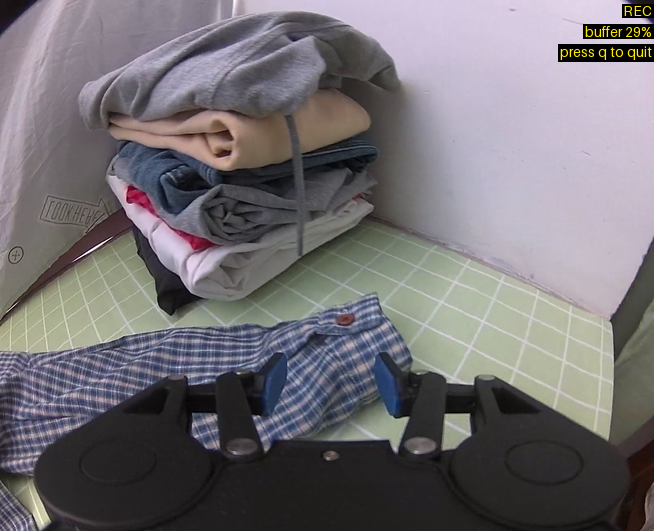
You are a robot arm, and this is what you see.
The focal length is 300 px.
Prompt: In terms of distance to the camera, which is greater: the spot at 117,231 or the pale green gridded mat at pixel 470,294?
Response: the spot at 117,231

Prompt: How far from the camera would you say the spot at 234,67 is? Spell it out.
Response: fifteen centimetres

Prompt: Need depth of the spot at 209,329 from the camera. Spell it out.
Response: twenty-five centimetres

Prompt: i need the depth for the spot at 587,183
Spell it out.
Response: twenty-one centimetres

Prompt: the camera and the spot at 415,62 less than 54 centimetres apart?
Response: yes

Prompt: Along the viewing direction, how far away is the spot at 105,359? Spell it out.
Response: twenty centimetres

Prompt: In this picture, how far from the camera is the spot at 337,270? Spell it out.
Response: thirty-three centimetres

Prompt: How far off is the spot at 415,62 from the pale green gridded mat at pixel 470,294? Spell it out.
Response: twenty-six centimetres

